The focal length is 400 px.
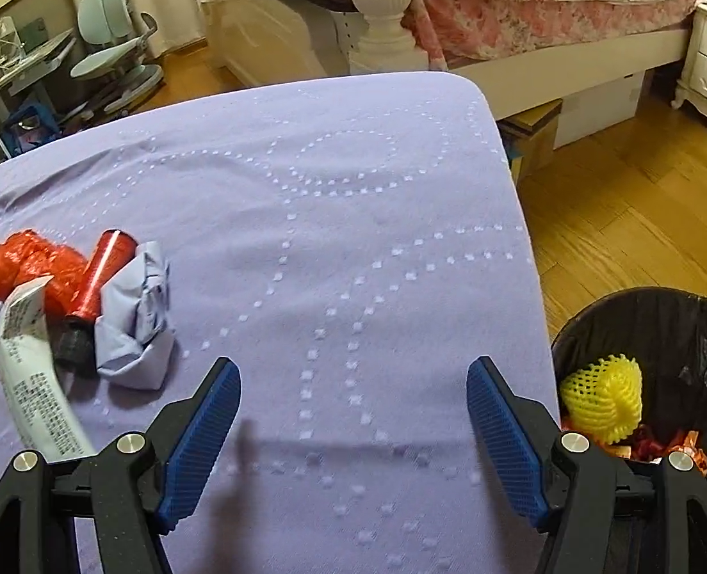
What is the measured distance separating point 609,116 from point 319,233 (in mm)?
1433

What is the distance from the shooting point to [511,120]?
33.32 inches

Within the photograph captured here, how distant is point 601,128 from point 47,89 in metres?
3.085

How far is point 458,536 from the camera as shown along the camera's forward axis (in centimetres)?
9.1

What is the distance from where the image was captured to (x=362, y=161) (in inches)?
7.67

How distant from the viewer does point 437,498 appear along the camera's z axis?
0.327 feet

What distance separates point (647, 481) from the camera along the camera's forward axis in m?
0.061

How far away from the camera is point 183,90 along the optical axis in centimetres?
182.0

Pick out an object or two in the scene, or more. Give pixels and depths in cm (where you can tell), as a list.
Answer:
- red bag (26,266): 14.2 cm
- yellow foam net (606,390)

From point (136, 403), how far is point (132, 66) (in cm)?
261.3

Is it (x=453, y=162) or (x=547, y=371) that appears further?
(x=453, y=162)

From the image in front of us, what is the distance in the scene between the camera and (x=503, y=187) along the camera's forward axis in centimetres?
16.9

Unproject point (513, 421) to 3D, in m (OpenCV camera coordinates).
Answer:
(0.037, 0.031, 0.082)

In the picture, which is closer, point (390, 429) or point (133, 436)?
point (133, 436)

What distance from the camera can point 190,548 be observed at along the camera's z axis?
0.097 m

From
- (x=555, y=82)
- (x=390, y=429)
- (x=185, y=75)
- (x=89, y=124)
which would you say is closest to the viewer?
(x=390, y=429)

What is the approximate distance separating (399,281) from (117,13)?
2472 millimetres

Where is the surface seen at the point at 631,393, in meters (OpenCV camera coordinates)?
(0.208, 0.084, 0.236)
